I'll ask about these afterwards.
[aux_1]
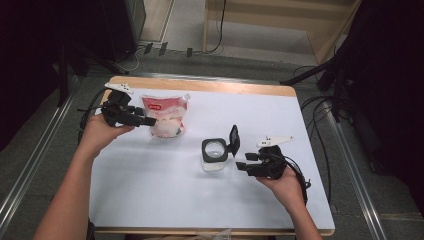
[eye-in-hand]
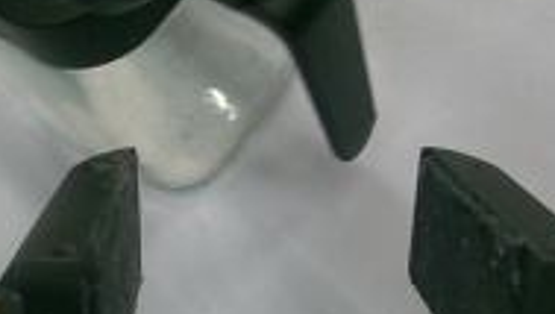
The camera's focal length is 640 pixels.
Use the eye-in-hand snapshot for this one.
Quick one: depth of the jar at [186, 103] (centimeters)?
19.5
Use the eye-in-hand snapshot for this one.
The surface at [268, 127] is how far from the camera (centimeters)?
18.7
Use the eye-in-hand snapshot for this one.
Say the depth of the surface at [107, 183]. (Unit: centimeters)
8.9
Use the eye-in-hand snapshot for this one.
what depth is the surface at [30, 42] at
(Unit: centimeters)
11.2
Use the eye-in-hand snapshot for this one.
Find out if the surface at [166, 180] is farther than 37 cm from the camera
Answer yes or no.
no
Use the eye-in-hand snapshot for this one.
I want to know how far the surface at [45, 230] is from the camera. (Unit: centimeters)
7.5
